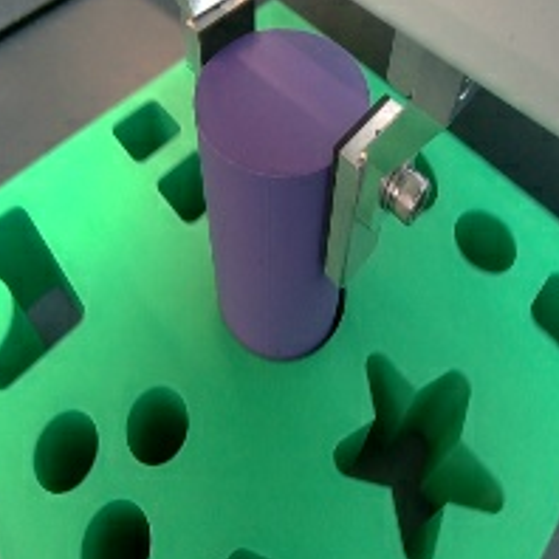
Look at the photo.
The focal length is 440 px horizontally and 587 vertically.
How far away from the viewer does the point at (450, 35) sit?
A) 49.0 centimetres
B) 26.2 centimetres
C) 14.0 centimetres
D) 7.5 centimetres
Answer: D
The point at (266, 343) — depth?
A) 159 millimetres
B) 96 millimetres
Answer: A
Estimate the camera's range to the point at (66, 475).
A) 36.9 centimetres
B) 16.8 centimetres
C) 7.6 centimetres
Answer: B
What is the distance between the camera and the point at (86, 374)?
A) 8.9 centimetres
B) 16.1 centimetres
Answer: B
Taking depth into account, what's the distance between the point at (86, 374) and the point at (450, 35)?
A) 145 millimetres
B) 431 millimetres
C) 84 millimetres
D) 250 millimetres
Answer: A
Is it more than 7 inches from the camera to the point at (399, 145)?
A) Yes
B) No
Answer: B
